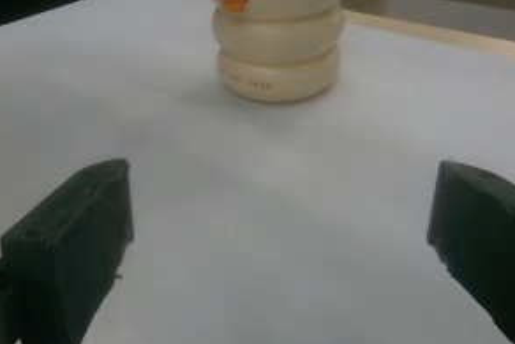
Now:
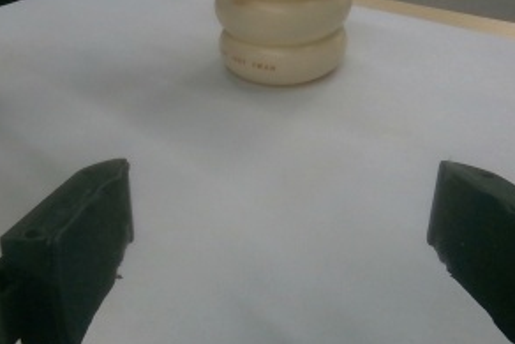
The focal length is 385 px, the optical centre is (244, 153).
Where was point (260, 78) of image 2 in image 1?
[256, 95]
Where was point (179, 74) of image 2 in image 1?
[177, 92]
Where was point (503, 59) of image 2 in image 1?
[493, 75]
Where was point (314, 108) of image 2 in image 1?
[309, 124]
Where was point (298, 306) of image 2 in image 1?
[292, 319]
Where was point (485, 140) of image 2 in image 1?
[475, 155]
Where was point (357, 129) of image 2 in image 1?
[350, 145]
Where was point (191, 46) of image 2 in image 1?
[189, 64]
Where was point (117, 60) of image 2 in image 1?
[117, 78]
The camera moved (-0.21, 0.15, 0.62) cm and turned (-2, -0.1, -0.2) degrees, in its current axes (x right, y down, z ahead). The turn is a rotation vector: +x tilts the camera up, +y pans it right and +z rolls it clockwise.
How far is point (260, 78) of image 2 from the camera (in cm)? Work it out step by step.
Match in image 1: (256, 95)
Lens distortion: small
Corrected for the turn = (256, 95) rotated by (2, 0.1, 0.2) degrees = (257, 81)
Disparity in x = 257 - 260 = -3 px, too small to triangulate
Depth by eye ≈ 29.1 cm
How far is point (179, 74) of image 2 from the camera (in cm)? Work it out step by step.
Match in image 1: (177, 92)
Lens distortion: small
Corrected for the turn = (177, 92) rotated by (2, 0.1, 0.2) degrees = (178, 78)
Disparity in y = 78 - 74 = 4 px, too small to triangulate
Depth by eye ≈ 32.3 cm
